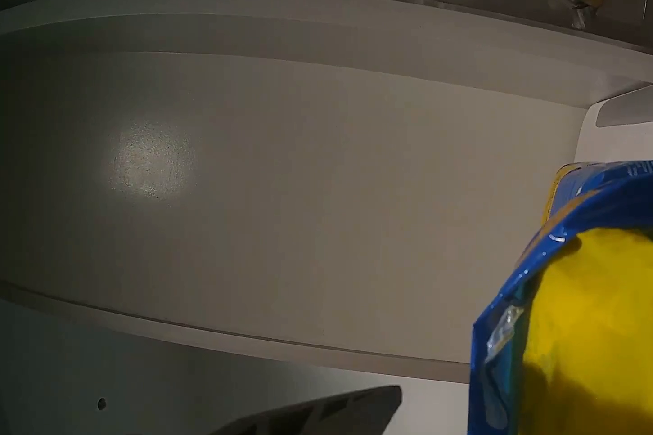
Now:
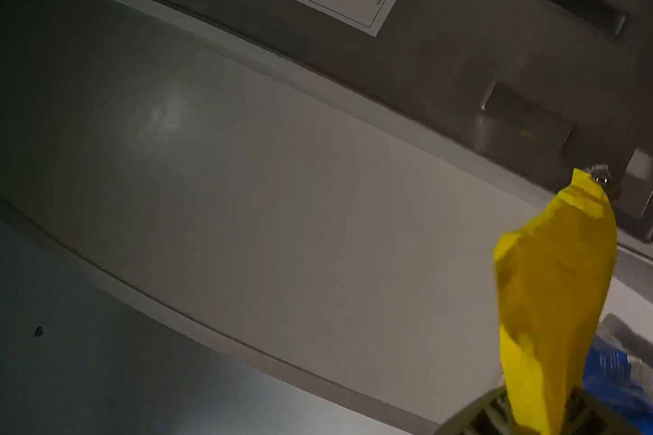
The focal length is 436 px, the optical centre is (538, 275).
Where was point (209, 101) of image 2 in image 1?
[155, 103]
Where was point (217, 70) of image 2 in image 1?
[153, 68]
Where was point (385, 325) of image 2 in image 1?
[404, 276]
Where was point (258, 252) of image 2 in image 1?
[250, 239]
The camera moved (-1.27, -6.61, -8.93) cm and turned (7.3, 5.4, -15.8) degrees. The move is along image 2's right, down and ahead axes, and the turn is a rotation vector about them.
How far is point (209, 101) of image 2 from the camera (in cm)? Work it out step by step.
In image 1: (155, 103)
Lens distortion: too large to triangulate
Depth ≈ 64.3 cm
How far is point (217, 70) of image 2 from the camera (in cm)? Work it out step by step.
In image 1: (153, 68)
Lens distortion: too large to triangulate
Depth ≈ 63.7 cm
